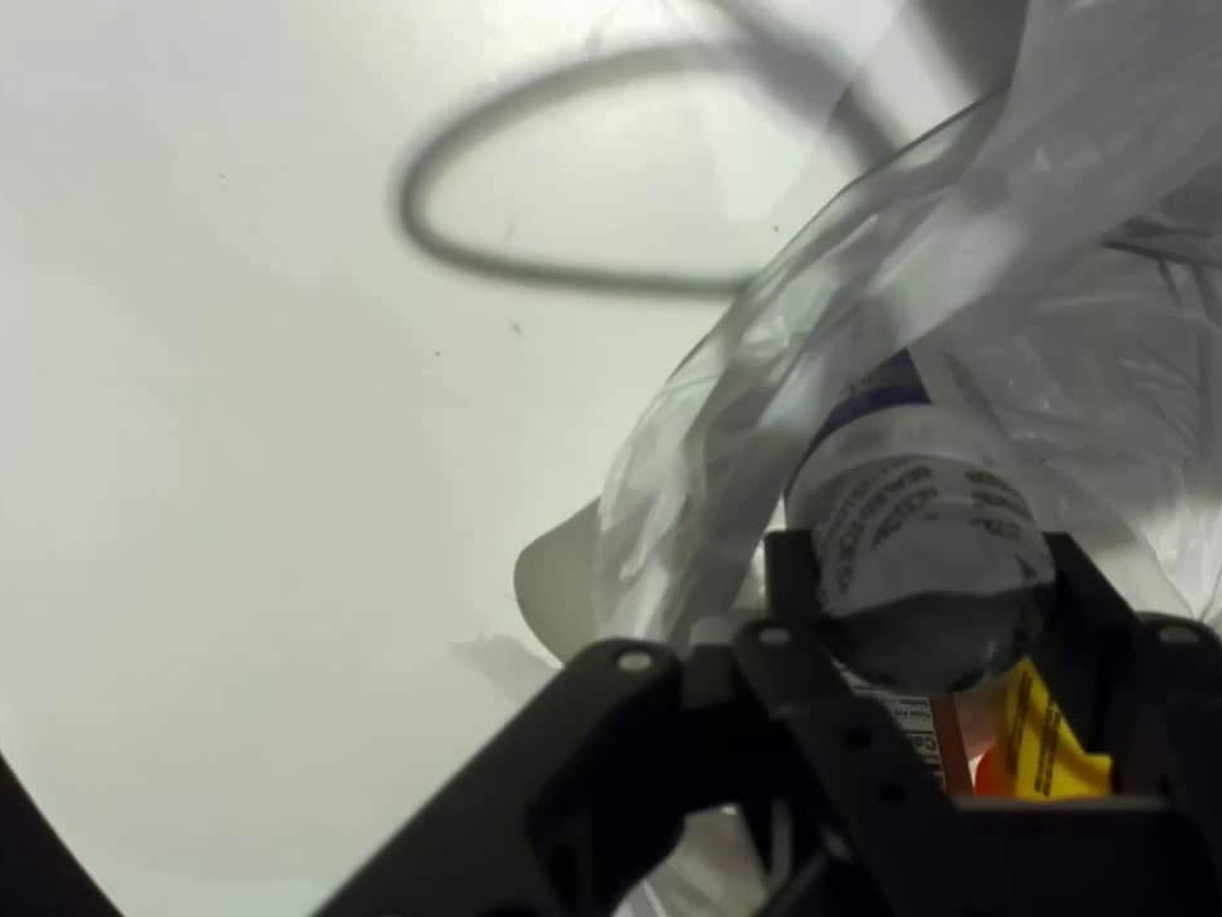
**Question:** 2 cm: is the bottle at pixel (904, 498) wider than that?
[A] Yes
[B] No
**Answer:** [A] Yes

